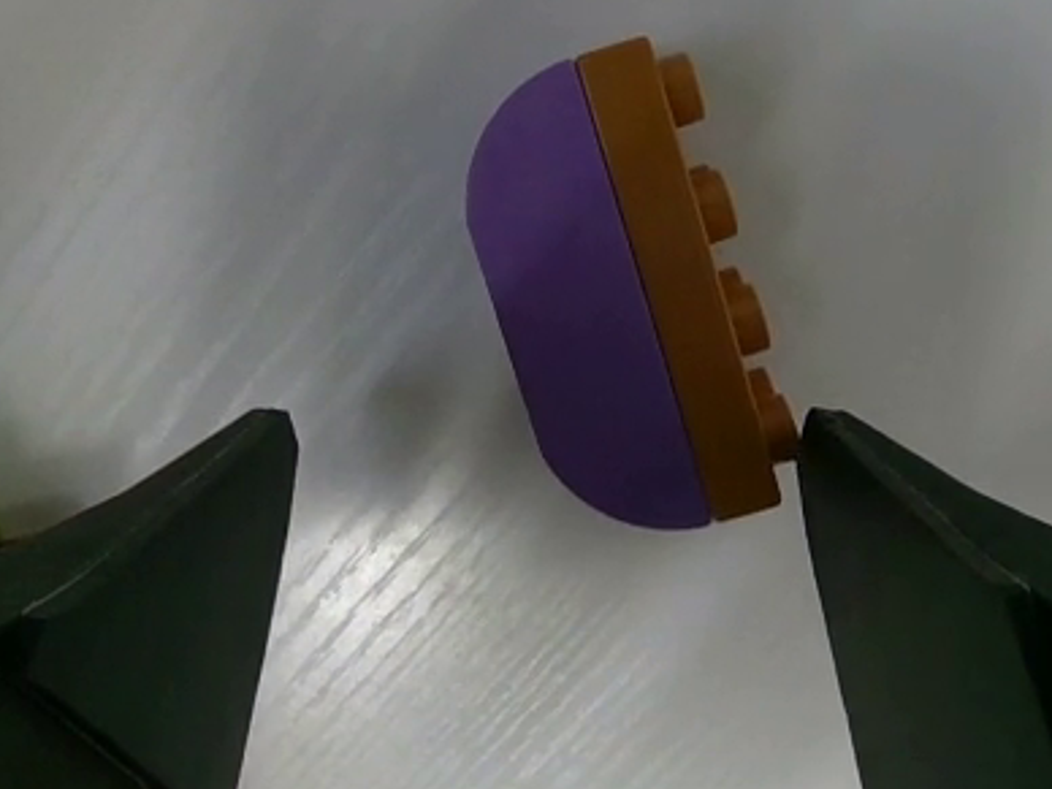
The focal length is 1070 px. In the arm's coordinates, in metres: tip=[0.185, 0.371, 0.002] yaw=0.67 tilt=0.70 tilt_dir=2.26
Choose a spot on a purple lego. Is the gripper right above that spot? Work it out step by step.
Purple lego: pixel (546, 212)
Spot straight below the gripper: (542, 447)
Gap right in the image ≈ 0.001 m
Gap up in the image ≈ 0.034 m
Image right, in the arm's axes = (cos(yaw), sin(yaw)) = (cos(0.67), sin(0.67)) = (0.784, 0.621)
Image up, in the arm's axes = (-sin(yaw), cos(yaw)) = (-0.621, 0.784)
Move = gap right × image right + gap up × image up = 0.001 × (0.784, 0.621) + 0.034 × (-0.621, 0.784) = (-0.020, 0.027) m
Target = tip + move = (0.185, 0.371) + (-0.020, 0.027) = (0.165, 0.398) m
Length of the move = √((-0.020)² + 0.027²) = 0.034 m
Lined up (within 0.02 m)? 0.034 ≥ 0.02, so no
